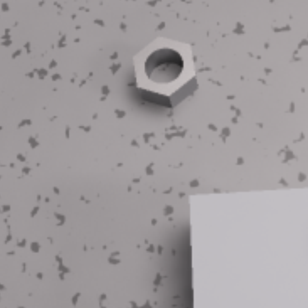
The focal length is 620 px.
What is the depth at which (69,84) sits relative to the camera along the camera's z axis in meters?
0.22

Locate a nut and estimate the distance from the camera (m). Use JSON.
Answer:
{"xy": [160, 57], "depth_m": 0.212}

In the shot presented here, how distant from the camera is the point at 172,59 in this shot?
0.21m

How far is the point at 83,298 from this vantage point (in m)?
0.19

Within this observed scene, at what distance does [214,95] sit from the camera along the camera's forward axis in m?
0.21

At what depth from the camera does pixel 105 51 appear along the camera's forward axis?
0.22 meters

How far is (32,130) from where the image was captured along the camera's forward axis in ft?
0.71

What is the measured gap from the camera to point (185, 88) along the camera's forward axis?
8.04 inches
